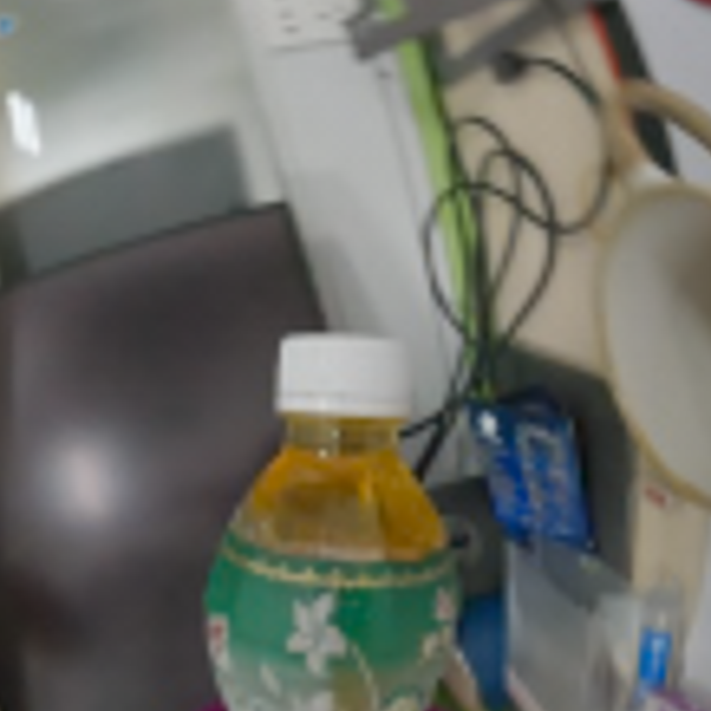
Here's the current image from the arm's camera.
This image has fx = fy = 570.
(1) Guess how far point (499, 649) is from the lens. [centimetres]
Solution: About 42.8 centimeters.
(2) Which is nearer to us in this shot, point (701, 427) or point (192, 609)?
Solution: Should be point (701, 427).
(3) I want to know how far point (701, 446) is from the camera. [centimetres]
Solution: Maybe 15.4 centimeters.
